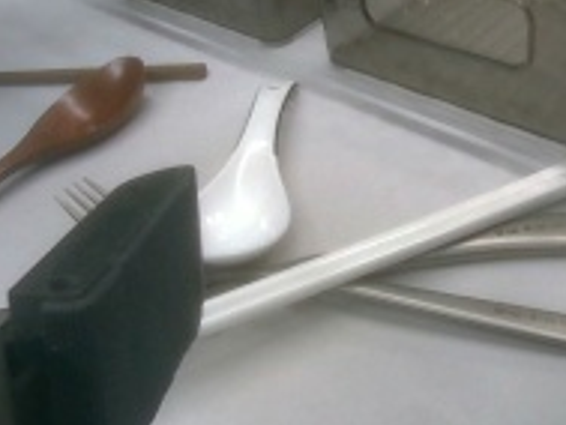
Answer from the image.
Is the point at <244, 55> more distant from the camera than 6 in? yes
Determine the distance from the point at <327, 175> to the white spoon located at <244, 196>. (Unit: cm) It's about 3.9 cm.
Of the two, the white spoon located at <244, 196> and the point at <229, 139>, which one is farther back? The point at <229, 139> is the farther one.
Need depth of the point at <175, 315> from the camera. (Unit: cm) Estimated at 9.0 cm.
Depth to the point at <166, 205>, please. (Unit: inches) 3.4 in, roughly.
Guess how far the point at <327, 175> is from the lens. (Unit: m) Roughly 0.273 m.
